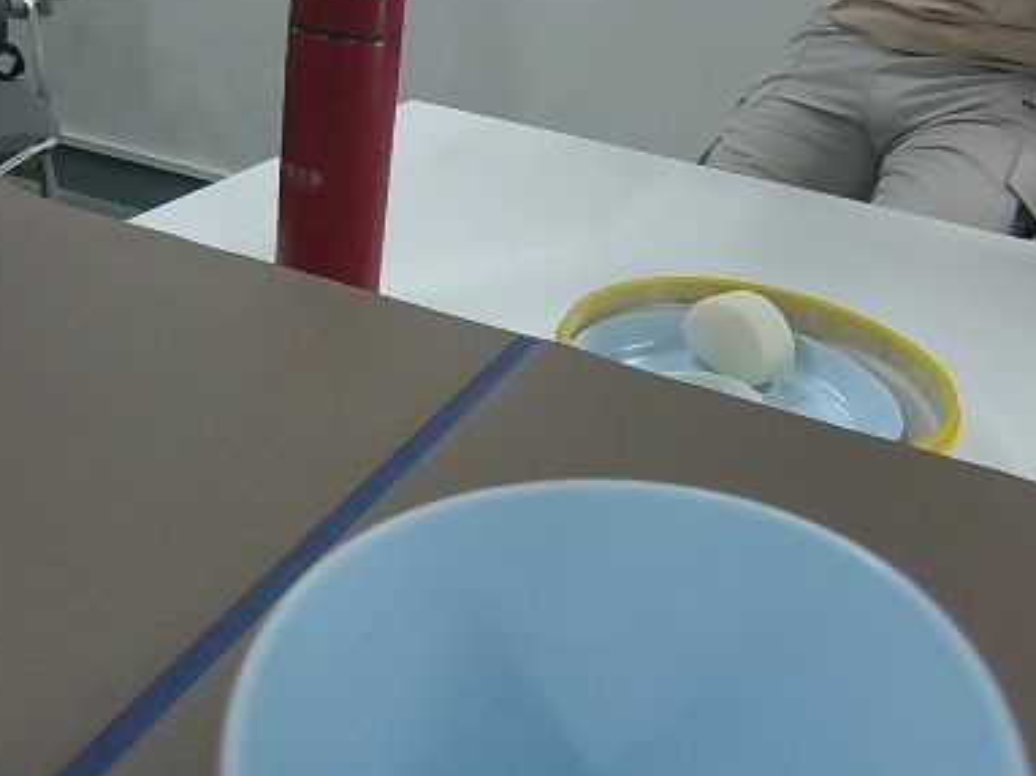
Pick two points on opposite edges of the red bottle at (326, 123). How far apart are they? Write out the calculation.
Real size ~ 6.0 cm
Opposite edges: (282, 121), (390, 128)
Size in the image = sqrt((390 - 282)**2 + (128 - 121)**2) = 108 px
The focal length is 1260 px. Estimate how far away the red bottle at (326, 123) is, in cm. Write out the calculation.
Distance from the camera = focal length * real size / size in the image = 1260 * 6.0 / 108 = 70.0 cm
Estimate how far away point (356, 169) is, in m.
0.714
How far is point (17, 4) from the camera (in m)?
2.292
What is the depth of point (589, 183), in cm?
114.4
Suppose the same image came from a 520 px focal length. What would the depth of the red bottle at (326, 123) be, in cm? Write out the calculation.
Distance from the camera = focal length * real size / size in the image = 520 * 6.0 / 108 = 28.9 cm
